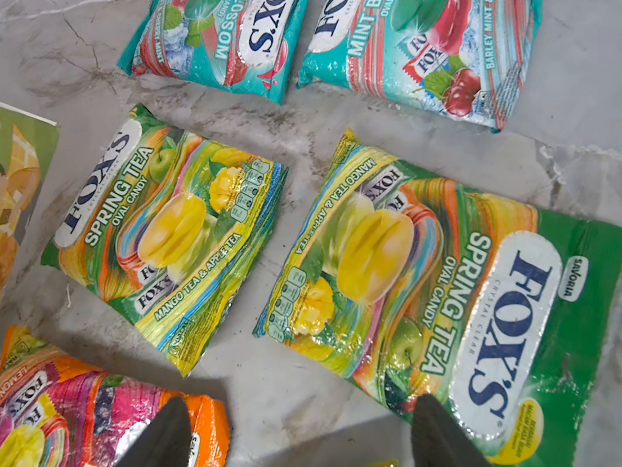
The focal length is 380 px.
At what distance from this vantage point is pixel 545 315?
200 mm

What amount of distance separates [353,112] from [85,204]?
0.198 metres

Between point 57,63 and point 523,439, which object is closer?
point 523,439

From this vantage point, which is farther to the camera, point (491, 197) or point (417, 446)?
point (491, 197)

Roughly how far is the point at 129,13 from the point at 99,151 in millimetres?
145

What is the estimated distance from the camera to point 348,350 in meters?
0.202

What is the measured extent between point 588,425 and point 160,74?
1.146 feet

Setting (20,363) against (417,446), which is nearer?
(417,446)

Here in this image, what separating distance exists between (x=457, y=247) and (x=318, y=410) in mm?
117

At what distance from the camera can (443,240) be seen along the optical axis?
204 millimetres

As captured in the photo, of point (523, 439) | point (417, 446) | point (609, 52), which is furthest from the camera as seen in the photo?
point (609, 52)

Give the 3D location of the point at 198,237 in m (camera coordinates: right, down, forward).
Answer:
(-0.074, 0.002, 0.248)

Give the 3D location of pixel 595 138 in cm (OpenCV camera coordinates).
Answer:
(16.9, -5.4, 22.6)

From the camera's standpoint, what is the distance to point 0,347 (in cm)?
28.6

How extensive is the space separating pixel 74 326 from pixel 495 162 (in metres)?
0.308

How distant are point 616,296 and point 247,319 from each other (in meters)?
0.207

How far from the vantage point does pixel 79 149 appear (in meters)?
0.324

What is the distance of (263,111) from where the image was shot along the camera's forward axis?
28.7cm

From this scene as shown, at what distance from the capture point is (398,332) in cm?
19.6

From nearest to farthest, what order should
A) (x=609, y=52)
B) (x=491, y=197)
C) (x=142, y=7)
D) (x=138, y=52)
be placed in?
(x=491, y=197), (x=609, y=52), (x=138, y=52), (x=142, y=7)

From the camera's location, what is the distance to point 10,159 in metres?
0.216

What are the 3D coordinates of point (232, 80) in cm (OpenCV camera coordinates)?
(-6.0, -10.8, 27.4)

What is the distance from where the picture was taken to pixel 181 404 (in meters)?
0.093
